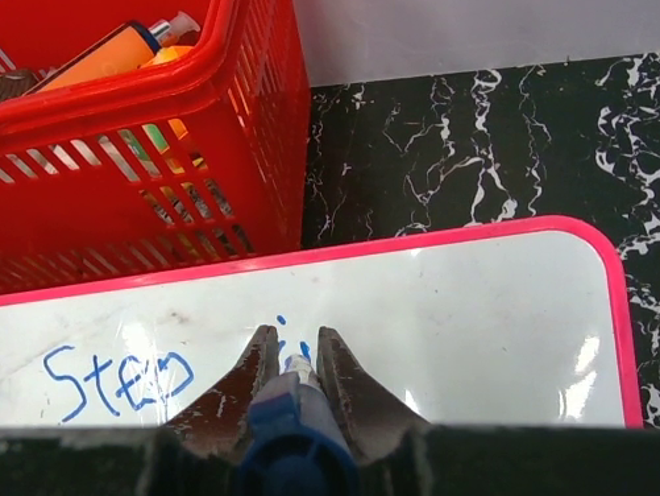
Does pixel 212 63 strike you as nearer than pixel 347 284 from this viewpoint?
No

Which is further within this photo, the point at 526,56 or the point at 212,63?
the point at 526,56

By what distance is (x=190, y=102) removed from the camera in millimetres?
249

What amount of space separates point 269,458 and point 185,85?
0.211 m

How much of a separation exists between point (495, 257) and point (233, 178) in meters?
0.170

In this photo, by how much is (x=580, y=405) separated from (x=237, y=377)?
0.152m

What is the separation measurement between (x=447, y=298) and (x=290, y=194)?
24.0cm

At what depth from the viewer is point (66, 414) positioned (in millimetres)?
253

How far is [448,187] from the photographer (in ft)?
1.544

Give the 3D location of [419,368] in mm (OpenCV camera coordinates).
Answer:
(37, 50, 213)

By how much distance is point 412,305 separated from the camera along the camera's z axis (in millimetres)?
213

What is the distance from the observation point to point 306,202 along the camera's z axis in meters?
0.503

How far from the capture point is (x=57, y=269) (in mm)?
407

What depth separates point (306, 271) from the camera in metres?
0.224

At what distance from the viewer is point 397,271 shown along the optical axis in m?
0.215

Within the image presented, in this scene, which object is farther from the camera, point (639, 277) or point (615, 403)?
point (639, 277)

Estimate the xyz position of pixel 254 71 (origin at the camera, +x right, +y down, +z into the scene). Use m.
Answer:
(-0.049, -0.114, 0.339)

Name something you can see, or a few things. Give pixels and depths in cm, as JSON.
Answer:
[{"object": "blue marker", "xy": [290, 462], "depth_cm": 6.4}]
